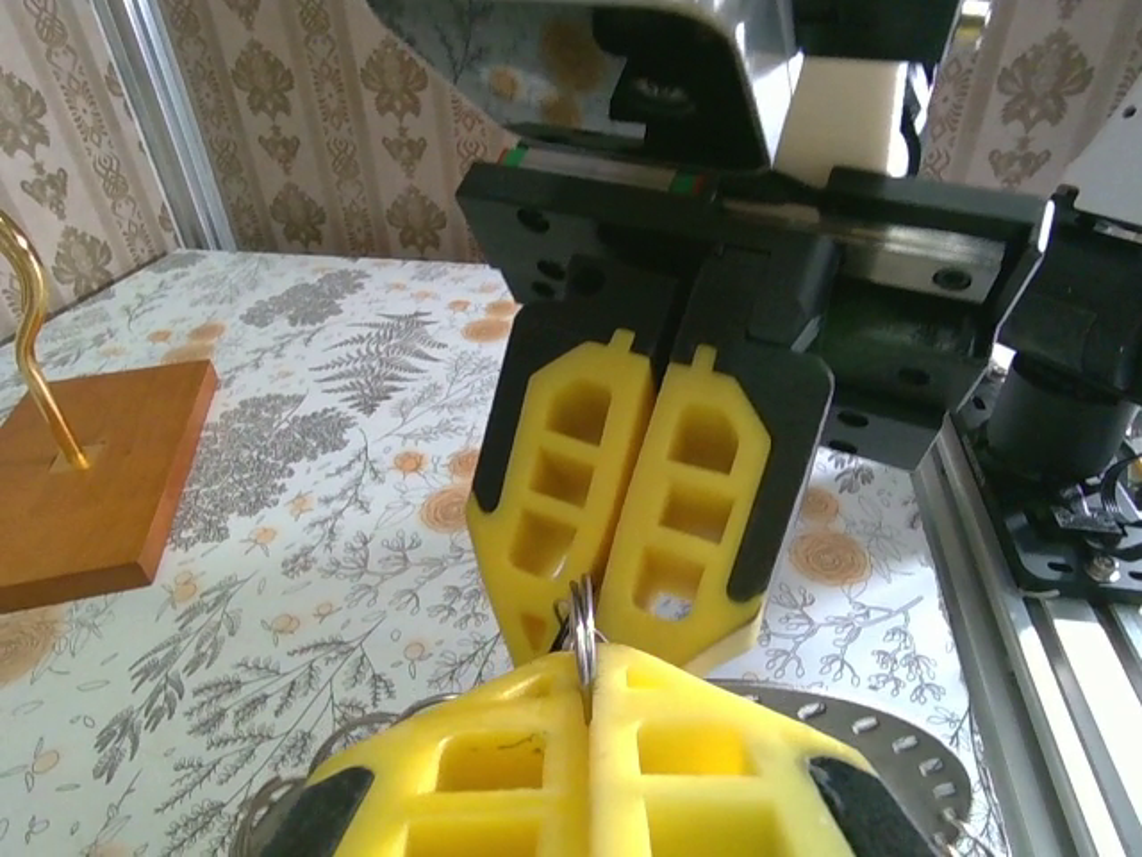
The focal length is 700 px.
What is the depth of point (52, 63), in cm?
61.3
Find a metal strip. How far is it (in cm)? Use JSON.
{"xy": [148, 61], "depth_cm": 67.4}
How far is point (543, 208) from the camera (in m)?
0.124
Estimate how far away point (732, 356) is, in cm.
11.0
